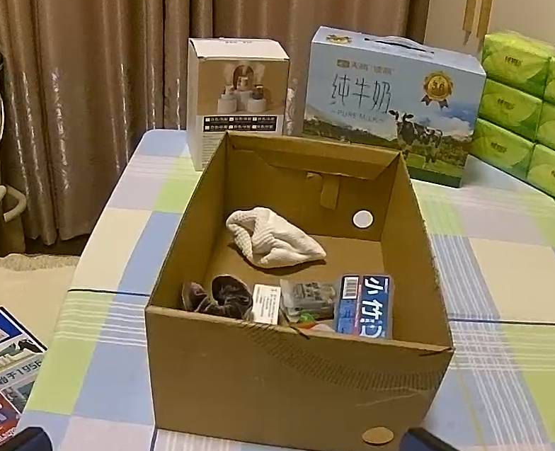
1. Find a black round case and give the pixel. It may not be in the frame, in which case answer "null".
null
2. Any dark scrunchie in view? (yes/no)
Yes
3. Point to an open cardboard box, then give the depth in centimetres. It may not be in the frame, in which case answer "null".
column 299, row 393, 36.6 centimeters
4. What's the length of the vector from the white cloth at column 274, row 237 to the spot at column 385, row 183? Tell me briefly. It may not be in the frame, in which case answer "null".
About 15.6 centimeters, straight-line.
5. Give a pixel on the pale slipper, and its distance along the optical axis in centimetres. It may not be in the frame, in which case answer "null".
null
